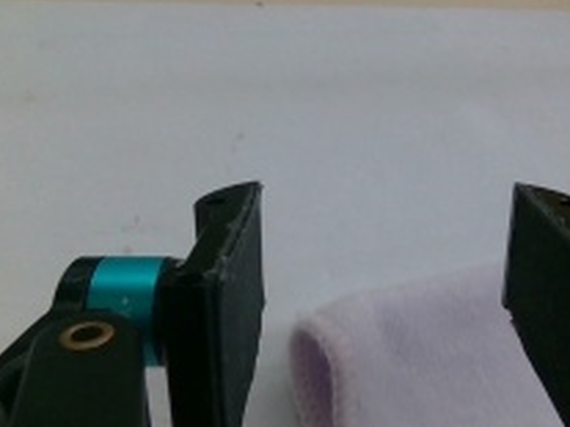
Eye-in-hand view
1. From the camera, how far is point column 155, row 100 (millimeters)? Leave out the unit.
216
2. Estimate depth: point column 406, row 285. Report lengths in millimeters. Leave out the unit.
177
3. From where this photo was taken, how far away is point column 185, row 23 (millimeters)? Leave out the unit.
256
